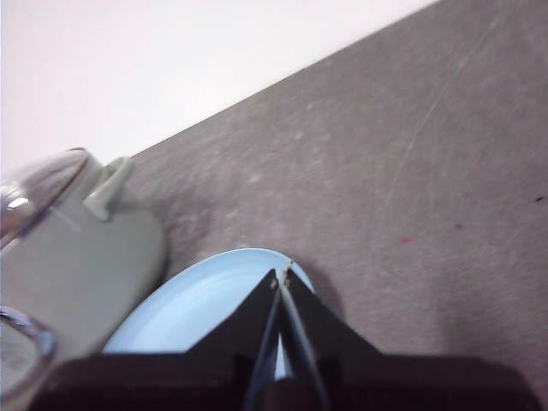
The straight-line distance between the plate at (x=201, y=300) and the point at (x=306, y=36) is 54.0 cm.
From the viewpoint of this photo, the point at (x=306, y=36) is 70.1 cm away.
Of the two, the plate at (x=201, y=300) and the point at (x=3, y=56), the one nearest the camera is the plate at (x=201, y=300).
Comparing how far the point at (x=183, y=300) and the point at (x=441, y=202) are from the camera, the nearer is the point at (x=441, y=202).
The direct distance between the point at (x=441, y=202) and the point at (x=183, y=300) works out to 23.5 cm.
